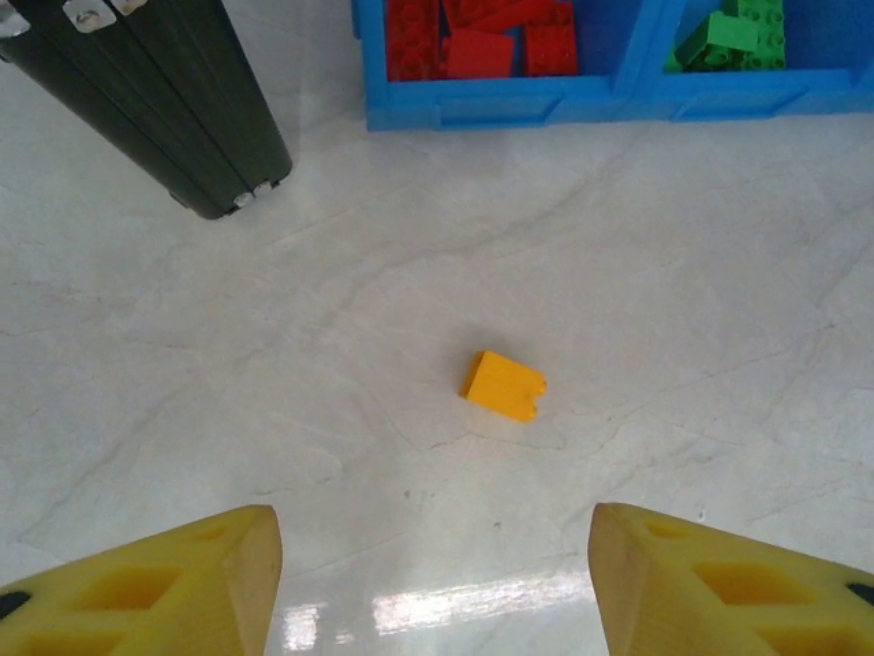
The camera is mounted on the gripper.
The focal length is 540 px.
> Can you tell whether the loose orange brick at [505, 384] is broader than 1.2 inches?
Yes.
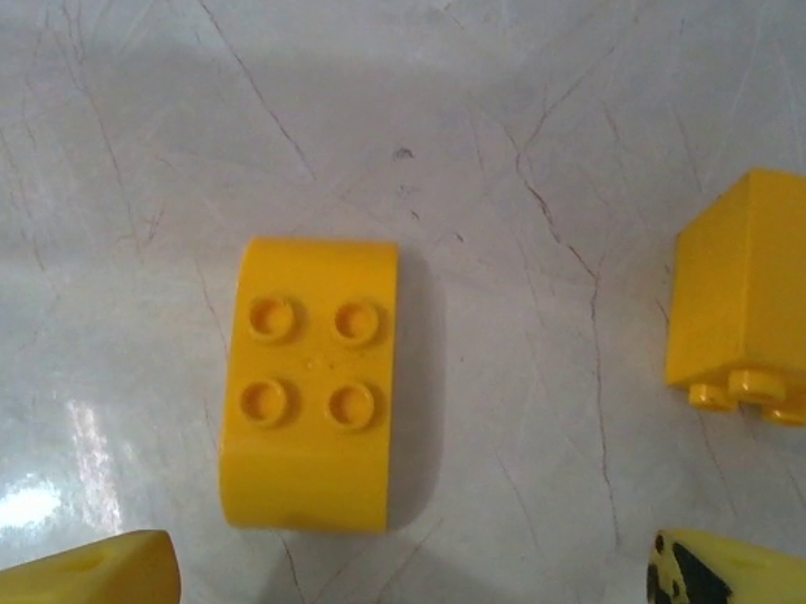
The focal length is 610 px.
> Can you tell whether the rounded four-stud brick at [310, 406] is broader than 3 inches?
No.
